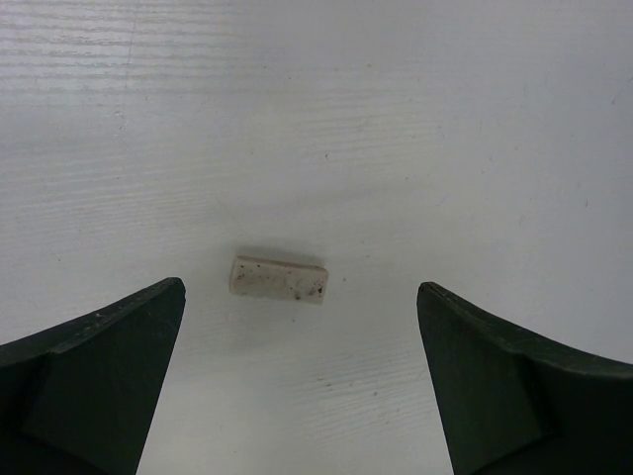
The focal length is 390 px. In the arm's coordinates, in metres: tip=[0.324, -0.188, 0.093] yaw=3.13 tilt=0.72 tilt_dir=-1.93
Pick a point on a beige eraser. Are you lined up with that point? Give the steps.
Beige eraser: at (255, 277)
Spot straight below the gripper: (266, 246)
Gap right in the picture ≈ -0.008 m
Gap up in the picture ≈ -0.014 m
Picture right, in the arm's axes = (cos(yaw), sin(yaw)) = (cos(3.13), sin(3.13)) = (-1.000, 0.012)
Picture up, in the arm's axes = (-sin(yaw), cos(yaw)) = (-0.012, -1.000)
Move = gap right * picture right + gap up * picture up = -0.008 * (-1.000, 0.012) + (-0.014) * (-0.012, -1.000) = (0.008, 0.014) m
New position = tip + move = (0.324, -0.188) + (0.008, 0.014) = (0.332, -0.174) m
Length of the move = sqrt(0.008^2 + 0.014^2) = 0.016 m
Lined up (within 0.02 m)? 0.016 < 0.02, so yes
